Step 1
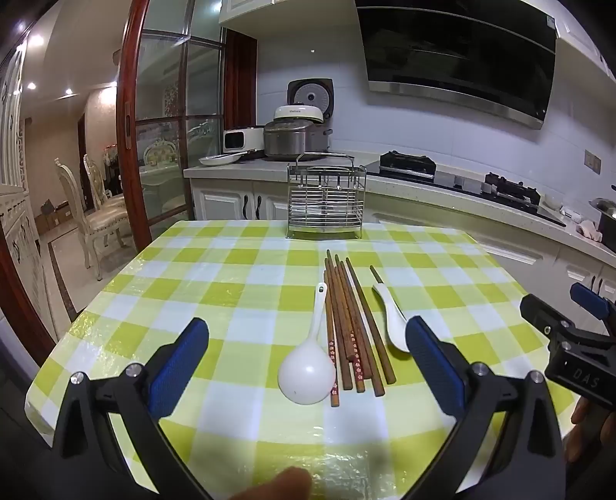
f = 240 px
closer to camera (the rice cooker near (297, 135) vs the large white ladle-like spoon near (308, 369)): The large white ladle-like spoon.
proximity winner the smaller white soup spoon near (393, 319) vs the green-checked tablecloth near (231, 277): The smaller white soup spoon.
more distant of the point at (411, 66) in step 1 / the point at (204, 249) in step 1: The point at (411, 66) in step 1.
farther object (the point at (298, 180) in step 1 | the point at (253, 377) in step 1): The point at (298, 180) in step 1.
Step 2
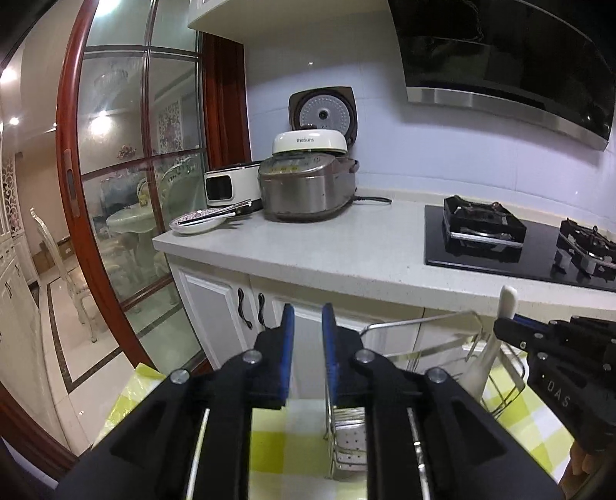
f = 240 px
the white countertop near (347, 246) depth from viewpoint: 48 centimeters.
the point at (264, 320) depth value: 58 centimeters.
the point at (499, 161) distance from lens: 60 centimeters.
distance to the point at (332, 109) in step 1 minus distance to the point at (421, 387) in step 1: 87 centimeters.
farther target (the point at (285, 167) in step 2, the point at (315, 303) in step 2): The point at (285, 167) in step 2.
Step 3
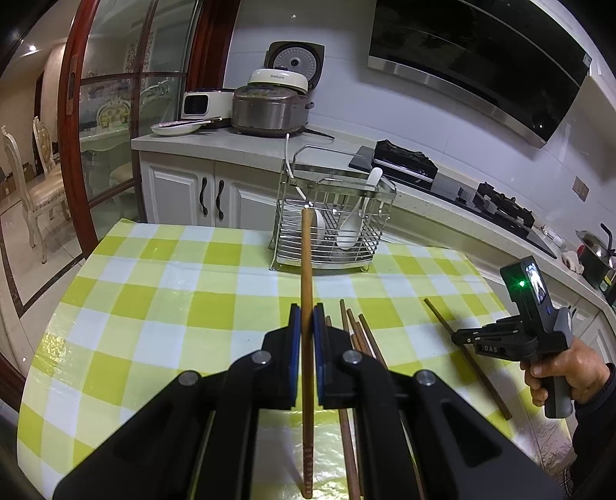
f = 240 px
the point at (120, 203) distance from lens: 81 centimeters.
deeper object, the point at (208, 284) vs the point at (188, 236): The point at (188, 236).
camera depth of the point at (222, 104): 75 centimeters.
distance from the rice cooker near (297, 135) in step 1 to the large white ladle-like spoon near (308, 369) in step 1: 92 centimeters.
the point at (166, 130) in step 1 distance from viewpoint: 92 centimeters.
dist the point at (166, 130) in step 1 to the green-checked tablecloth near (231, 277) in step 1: 103 centimeters.
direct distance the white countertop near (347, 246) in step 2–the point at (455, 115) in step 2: 66 centimeters.
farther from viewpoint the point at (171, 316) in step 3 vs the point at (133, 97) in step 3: The point at (133, 97) in step 3.
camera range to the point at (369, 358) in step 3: 8 centimeters.
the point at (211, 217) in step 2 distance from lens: 65 centimeters.
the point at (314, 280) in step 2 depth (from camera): 42 centimeters.
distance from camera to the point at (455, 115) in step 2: 61 centimeters.
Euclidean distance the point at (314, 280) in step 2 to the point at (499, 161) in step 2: 80 centimeters.
